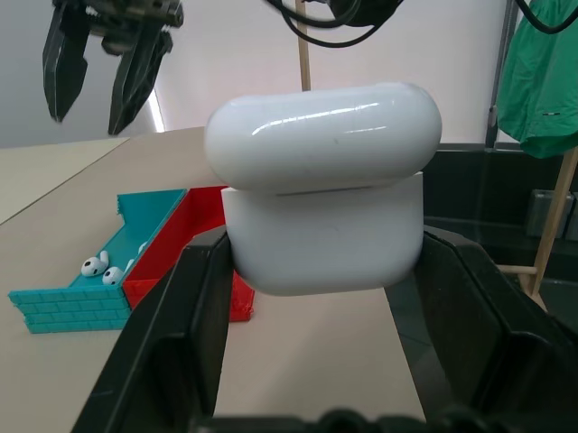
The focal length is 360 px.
1. What is the distance between the camera and the spot at (18, 214)? Measure in m. Format: JSON
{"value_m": 0.411}
2. Between the spot at (541, 102) and the spot at (139, 331), which is further from where the shot was taken? Format: JSON
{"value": "spot at (541, 102)"}
3. Which is nearest the camera out of the spot at (41, 317) and the spot at (138, 319)? Format: JSON
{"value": "spot at (138, 319)"}
4. What distance is the spot at (365, 321) from the camera at? Measure in m. Format: JSON
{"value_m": 0.208}
5. Report the point-to-point distance between the spot at (139, 331) and the spot at (365, 321). Measure in m. Format: JSON
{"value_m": 0.167}
6. Looking at this photo, what's the depth of the spot at (128, 50)? Measure in m. Format: JSON
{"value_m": 0.208}
7. Quick check: how far is the spot at (541, 102) from the spot at (41, 317)? Measure in m. Format: JSON
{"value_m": 0.825}
